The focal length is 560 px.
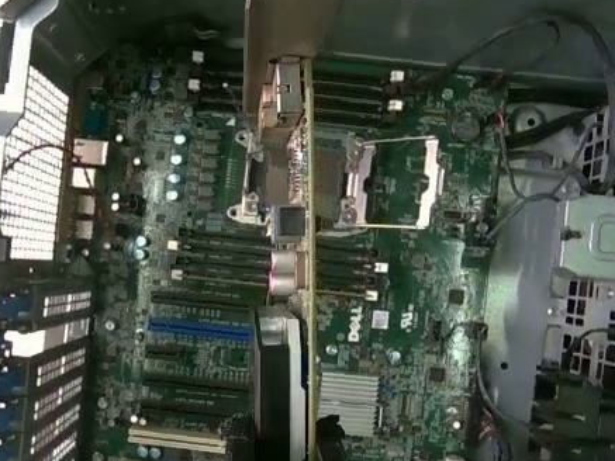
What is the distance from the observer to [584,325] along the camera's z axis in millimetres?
409

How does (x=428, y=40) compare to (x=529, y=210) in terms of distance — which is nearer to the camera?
(x=428, y=40)

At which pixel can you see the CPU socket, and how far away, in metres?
(390,186), 0.422 metres

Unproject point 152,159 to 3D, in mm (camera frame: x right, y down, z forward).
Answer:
(-116, -53, 410)

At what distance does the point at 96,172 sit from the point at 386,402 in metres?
0.270

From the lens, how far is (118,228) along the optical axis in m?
0.399

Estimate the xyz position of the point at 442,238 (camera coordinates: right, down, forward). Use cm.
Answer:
(9.9, 0.6, 42.2)

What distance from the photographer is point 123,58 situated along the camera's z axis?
0.414m

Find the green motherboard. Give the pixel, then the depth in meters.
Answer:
(396, 278), 0.418 meters

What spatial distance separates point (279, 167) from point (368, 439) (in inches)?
8.34

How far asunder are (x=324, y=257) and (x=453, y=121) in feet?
0.451

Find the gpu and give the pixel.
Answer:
(280, 229)

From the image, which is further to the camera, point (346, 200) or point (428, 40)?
point (346, 200)

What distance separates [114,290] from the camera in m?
0.403

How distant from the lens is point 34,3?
10.82 inches

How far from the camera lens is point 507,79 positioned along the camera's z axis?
1.428ft

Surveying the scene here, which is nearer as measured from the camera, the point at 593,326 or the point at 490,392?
the point at 593,326

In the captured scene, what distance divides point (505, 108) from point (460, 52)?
2.49 inches

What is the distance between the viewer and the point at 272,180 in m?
0.412

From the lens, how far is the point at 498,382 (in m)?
0.429
